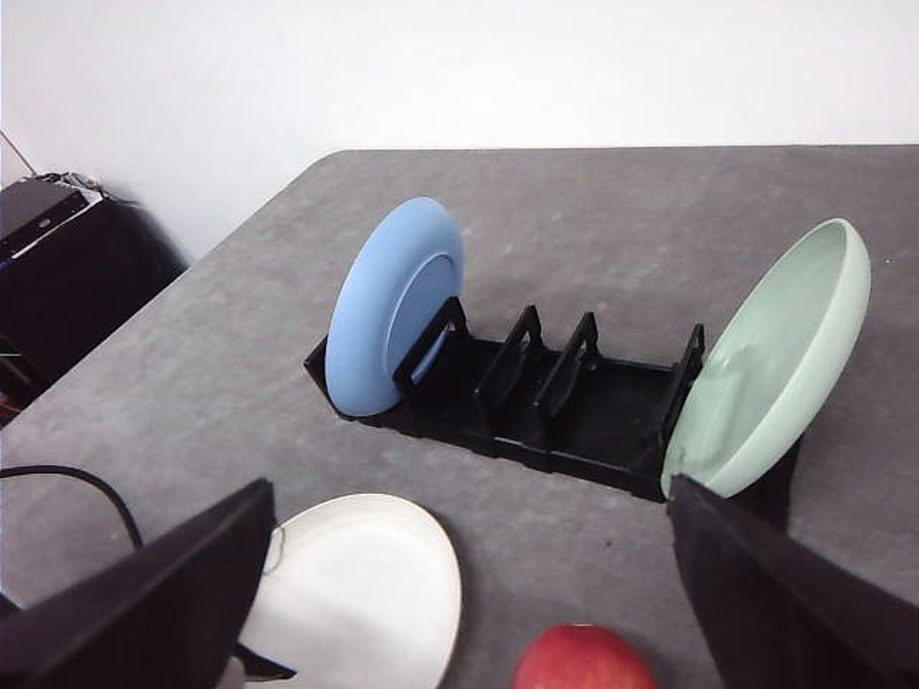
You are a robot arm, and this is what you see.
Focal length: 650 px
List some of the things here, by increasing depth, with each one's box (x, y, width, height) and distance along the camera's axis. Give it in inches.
red apple: [513, 624, 142, 65], 13.7 in
light green plate: [662, 218, 208, 279], 17.6 in
white plate: [241, 494, 220, 195], 19.2 in
blue plate: [326, 197, 138, 219], 19.9 in
black dish rack: [304, 297, 496, 228], 21.4 in

